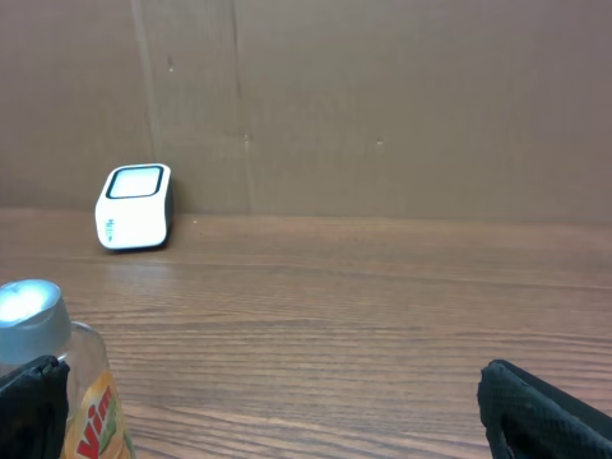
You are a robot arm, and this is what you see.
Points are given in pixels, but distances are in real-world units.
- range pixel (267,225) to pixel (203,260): 127 mm
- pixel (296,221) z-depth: 626 mm
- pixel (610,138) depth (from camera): 549 mm
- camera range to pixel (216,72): 571 mm
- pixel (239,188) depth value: 639 mm
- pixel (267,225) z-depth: 614 mm
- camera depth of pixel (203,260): 520 mm
